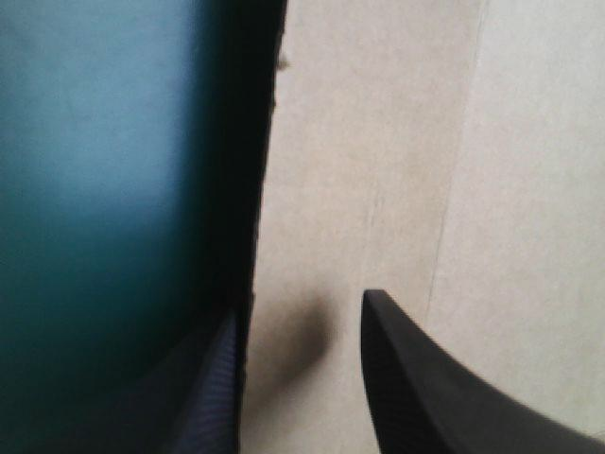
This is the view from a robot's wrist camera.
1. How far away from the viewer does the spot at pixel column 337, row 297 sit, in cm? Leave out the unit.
11.9
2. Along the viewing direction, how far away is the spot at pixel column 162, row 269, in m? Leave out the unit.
0.111
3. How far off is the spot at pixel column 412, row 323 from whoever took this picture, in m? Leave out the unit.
0.097
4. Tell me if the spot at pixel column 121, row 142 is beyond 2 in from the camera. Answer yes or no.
Yes
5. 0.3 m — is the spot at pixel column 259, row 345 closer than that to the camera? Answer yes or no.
Yes
